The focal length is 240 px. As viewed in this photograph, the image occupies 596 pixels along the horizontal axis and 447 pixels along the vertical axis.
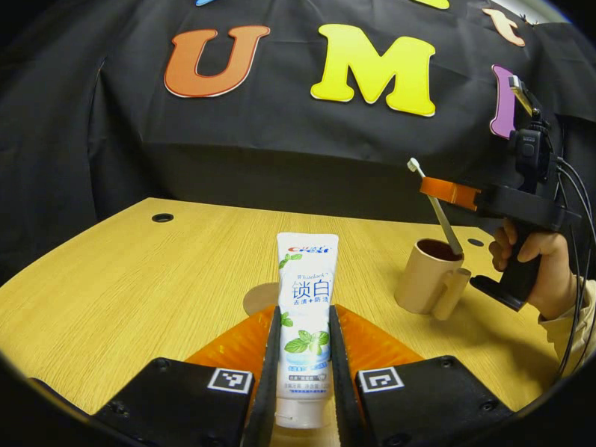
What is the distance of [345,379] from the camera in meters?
0.070

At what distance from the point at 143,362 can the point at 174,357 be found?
0.036 metres

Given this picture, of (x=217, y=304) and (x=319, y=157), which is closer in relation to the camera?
(x=217, y=304)

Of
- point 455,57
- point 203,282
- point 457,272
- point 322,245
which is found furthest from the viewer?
point 455,57

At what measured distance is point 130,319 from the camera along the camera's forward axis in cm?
20.9

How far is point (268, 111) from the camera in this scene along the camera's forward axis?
539 millimetres

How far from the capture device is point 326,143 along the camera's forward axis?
57.7cm

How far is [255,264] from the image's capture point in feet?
1.247

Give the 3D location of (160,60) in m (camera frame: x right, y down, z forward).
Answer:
(-0.404, -0.521, 0.440)

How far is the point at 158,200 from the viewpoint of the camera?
59.9 cm

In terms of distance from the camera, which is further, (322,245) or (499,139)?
(499,139)

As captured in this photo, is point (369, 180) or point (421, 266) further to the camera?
point (369, 180)

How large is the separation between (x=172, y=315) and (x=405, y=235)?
1.781 ft

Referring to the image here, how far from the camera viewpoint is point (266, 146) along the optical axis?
57.1 centimetres

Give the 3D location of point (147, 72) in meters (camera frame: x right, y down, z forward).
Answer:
(-0.438, -0.477, 0.446)

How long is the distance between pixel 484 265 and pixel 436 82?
0.580m

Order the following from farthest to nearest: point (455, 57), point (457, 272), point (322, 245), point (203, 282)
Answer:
point (455, 57), point (203, 282), point (457, 272), point (322, 245)

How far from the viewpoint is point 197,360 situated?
79mm

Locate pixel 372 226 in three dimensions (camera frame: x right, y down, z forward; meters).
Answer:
(0.199, 0.011, 0.614)

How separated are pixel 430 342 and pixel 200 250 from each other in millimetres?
389

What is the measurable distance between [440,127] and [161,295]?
0.767 m

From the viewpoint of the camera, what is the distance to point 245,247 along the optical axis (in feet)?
1.418

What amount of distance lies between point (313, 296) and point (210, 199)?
1.852ft
